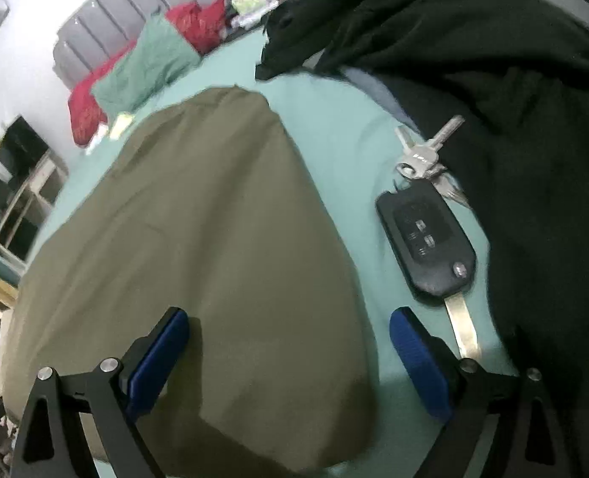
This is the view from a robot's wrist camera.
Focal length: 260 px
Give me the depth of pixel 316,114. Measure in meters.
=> 0.247m
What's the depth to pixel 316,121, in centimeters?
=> 23.9cm
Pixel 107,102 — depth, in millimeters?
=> 913mm
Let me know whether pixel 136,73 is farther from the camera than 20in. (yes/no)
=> yes
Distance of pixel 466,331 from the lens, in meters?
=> 0.094m
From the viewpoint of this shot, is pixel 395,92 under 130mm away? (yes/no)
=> no
